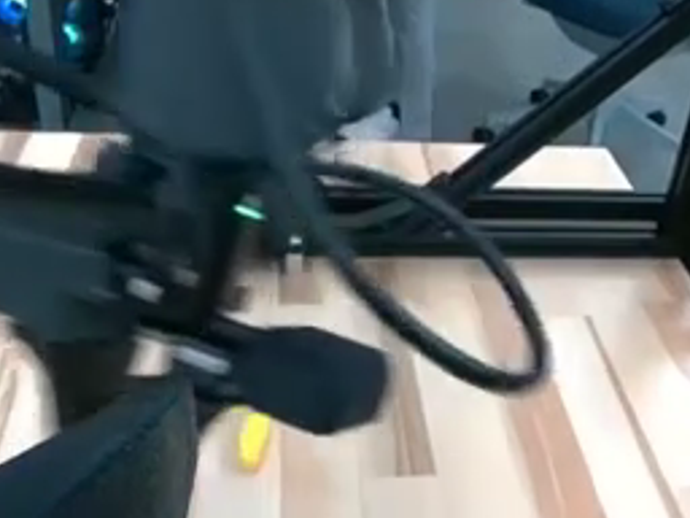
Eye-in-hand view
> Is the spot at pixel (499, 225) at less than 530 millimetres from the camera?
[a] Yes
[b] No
[b]
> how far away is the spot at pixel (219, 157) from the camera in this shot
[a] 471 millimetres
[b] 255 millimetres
[b]
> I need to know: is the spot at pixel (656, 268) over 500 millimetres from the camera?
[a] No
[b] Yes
[b]
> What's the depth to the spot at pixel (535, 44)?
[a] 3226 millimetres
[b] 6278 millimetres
[a]
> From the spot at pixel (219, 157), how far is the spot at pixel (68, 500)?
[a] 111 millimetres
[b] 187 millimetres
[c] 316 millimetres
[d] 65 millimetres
[b]
